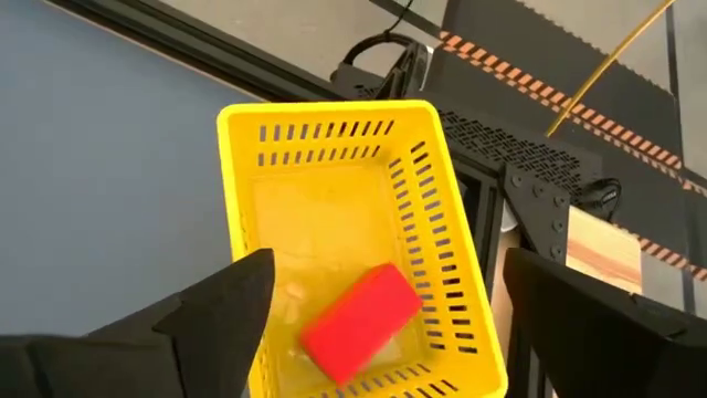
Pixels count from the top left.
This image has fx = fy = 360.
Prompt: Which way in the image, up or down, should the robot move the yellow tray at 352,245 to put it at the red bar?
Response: down

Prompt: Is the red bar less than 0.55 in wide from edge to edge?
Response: no

